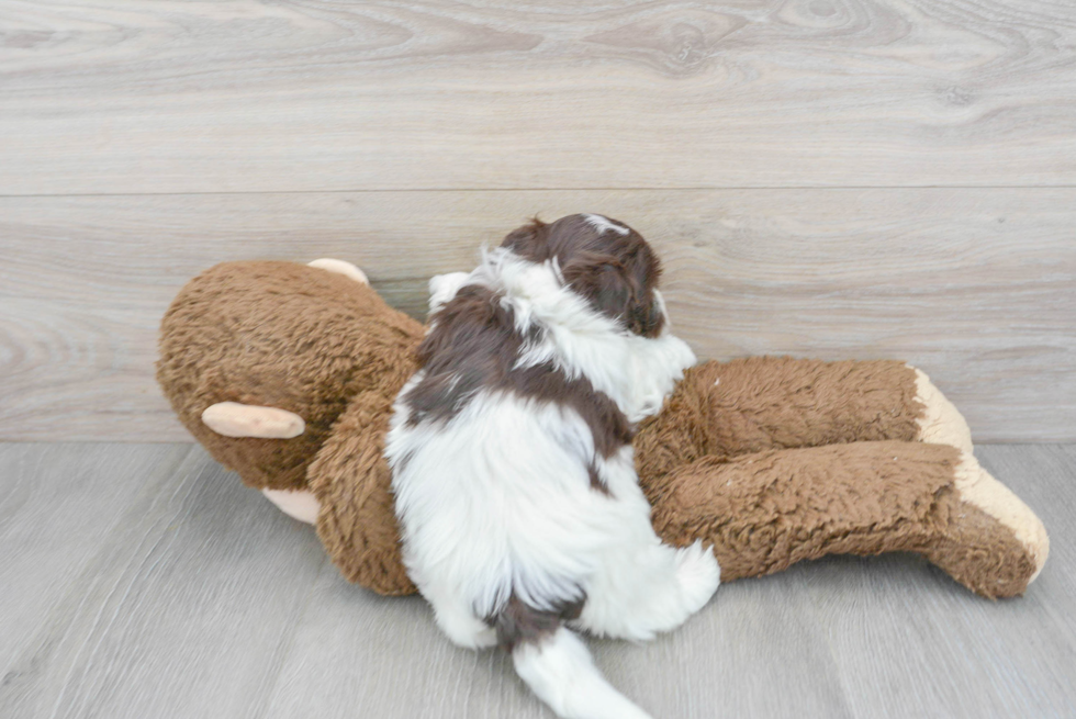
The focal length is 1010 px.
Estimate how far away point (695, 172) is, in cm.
63.6
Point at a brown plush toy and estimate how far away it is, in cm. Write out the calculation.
Position in the image: (691, 458)
Edge pixels: (157, 372), (1040, 524)
Size in the image = sqrt((1040 - 157)^2 + (524 - 372)^2) = 896 px
Actual size: about 52.0 cm
Distance from the camera = focal length * actual size / size in the image = 1010 * 52.0 / 896 = 58.6 cm
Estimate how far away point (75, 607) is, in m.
0.61
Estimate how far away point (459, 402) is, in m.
0.53
